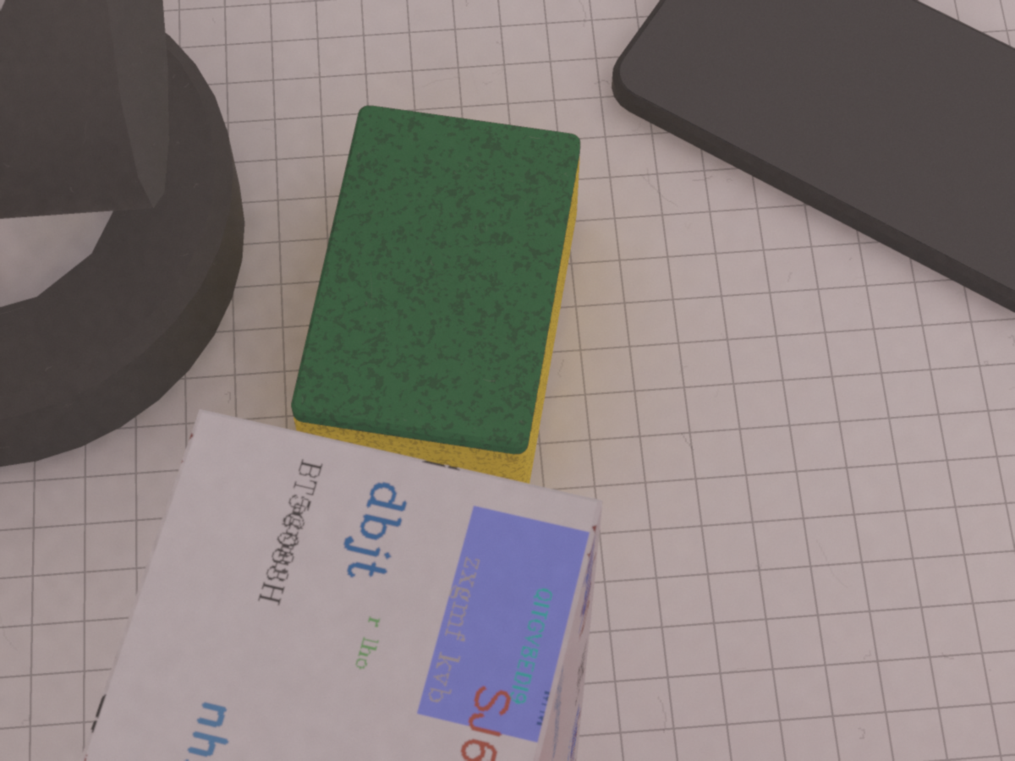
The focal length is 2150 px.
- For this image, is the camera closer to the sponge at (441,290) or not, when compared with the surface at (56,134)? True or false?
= false
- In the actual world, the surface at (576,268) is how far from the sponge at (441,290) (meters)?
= 0.06
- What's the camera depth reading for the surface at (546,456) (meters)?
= 0.55
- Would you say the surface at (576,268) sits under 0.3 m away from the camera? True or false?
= false
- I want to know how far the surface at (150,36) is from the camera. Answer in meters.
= 0.49
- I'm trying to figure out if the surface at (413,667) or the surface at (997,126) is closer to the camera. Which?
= surface at (413,667)
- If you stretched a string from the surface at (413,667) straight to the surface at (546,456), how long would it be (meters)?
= 0.21
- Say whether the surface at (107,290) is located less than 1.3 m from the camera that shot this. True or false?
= true
